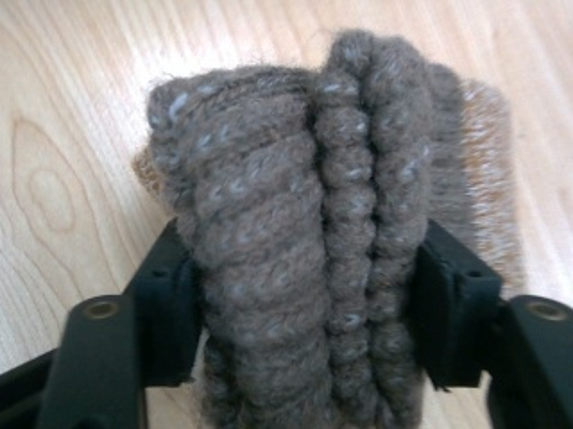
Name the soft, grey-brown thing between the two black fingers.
A folded knitted item
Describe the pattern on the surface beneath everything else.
It has a pale wood grain with streaks and an oval knot on the left.
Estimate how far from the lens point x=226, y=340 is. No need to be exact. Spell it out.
Seventy-eight millimetres.
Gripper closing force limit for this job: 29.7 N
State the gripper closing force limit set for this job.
The gripper closing force limit is 29.7 N.
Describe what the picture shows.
A folded grey-brown knitted item sits between two black gripper fingers above a light wood-grain surface.
